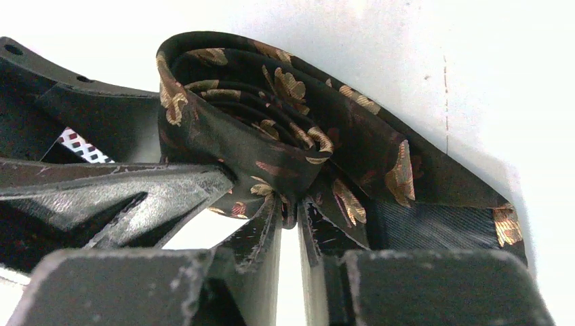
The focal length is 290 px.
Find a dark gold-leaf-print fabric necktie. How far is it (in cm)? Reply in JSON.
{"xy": [262, 117], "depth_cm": 12.8}
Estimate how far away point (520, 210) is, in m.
0.10
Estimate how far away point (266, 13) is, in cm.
14.6
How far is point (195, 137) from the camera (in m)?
0.12
